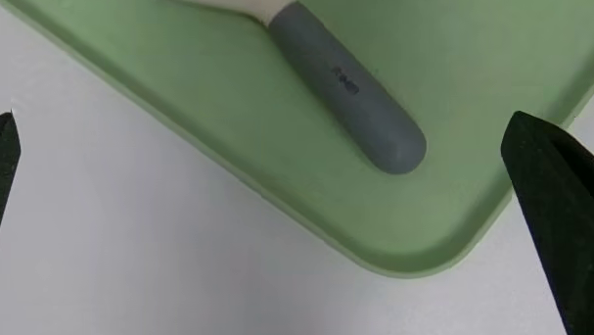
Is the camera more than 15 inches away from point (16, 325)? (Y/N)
N.
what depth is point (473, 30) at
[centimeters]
Estimated at 28.3 centimeters.
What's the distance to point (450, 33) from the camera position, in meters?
It's 0.283 meters away.
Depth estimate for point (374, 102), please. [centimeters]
The depth is 26.5 centimeters.
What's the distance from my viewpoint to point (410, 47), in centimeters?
Somewhere near 28.4 centimeters.
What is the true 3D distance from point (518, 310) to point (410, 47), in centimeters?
~12.2 centimeters
